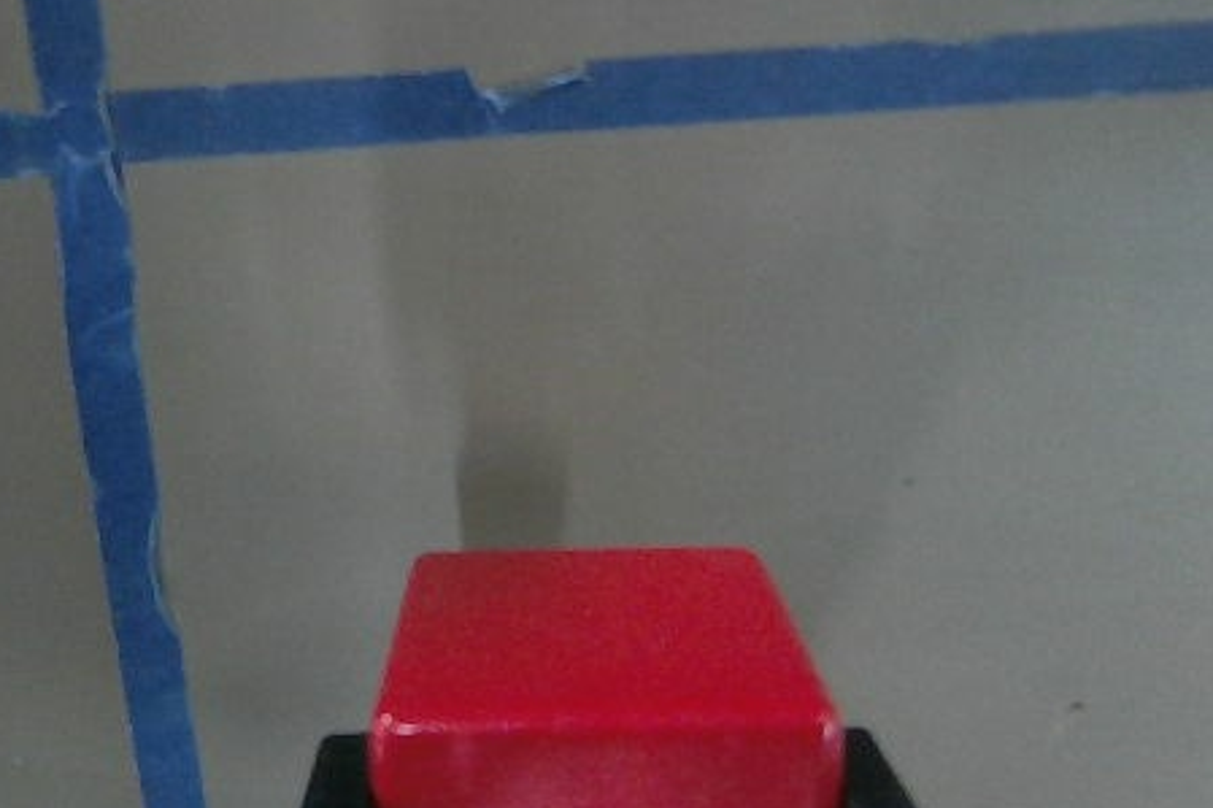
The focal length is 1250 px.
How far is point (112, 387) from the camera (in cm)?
18.5
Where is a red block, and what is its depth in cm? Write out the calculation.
Pixel: (609, 730)
Edge pixels: (371, 771), (838, 771)
Apparent span = 838 - 371 = 467 px
True span: about 5.0 cm
Depth = focal length * true span / apparent span = 1250 * 5.0 / 467 = 13.4 cm
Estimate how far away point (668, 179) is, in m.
0.182
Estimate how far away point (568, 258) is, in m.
0.184
